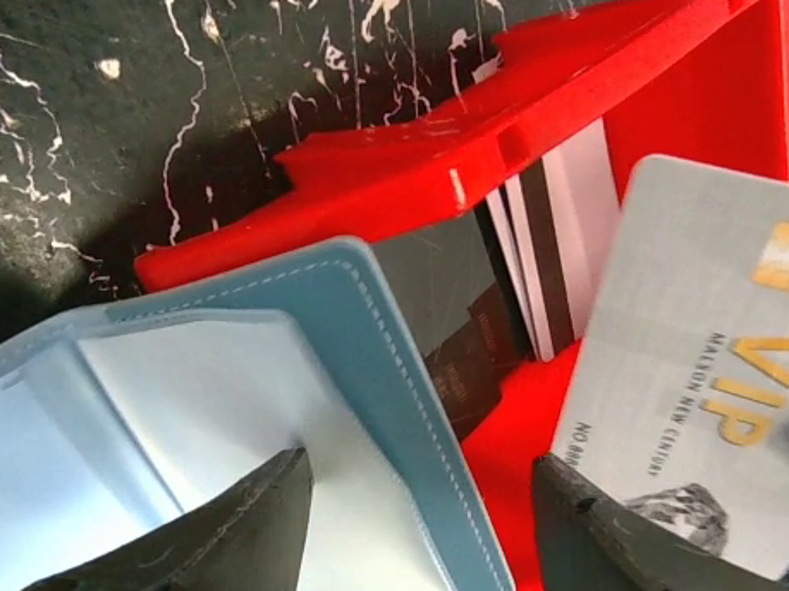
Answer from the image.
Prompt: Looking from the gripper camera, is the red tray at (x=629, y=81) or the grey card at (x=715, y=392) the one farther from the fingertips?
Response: red tray

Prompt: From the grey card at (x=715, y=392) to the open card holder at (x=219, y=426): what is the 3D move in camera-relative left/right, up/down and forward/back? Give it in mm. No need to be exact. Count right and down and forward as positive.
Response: (-95, 8, 28)

